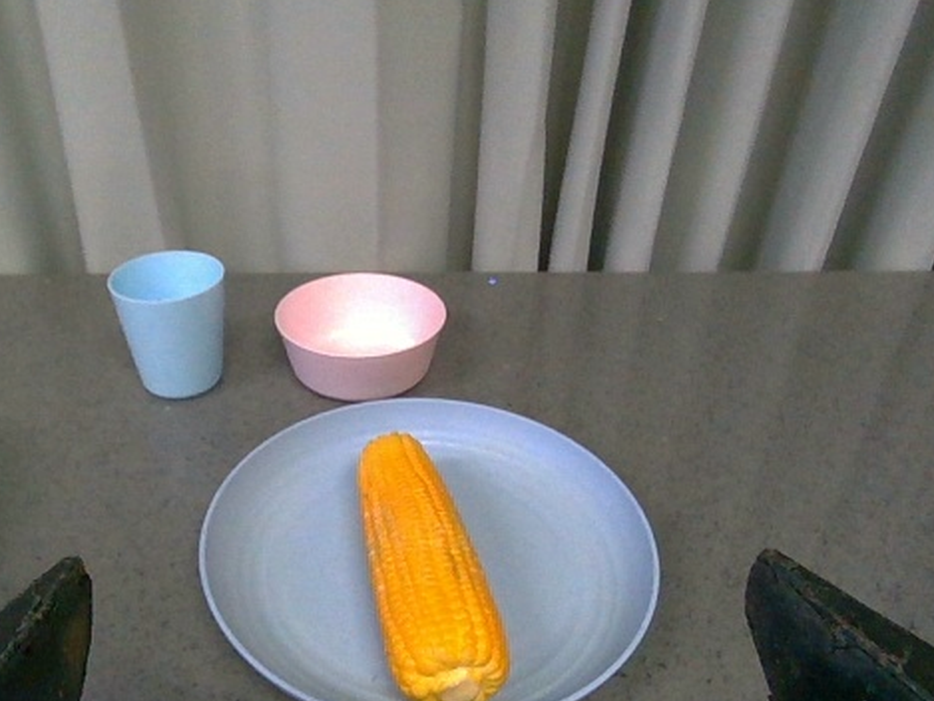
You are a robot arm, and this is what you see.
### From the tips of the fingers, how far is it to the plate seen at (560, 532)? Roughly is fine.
~338 mm

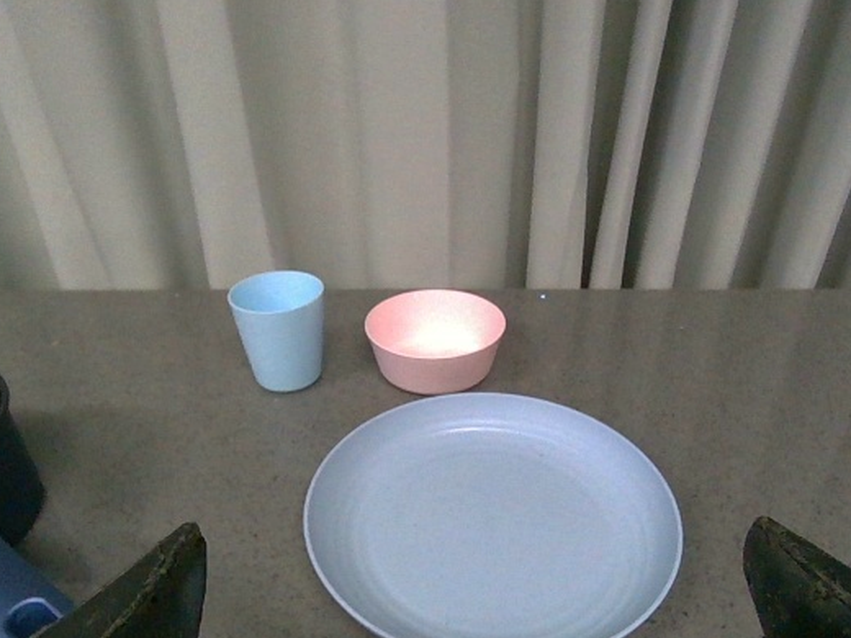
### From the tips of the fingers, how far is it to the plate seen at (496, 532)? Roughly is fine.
~308 mm

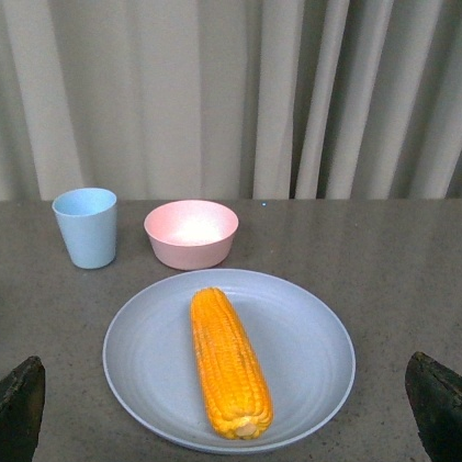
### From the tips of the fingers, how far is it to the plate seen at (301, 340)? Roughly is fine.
~339 mm

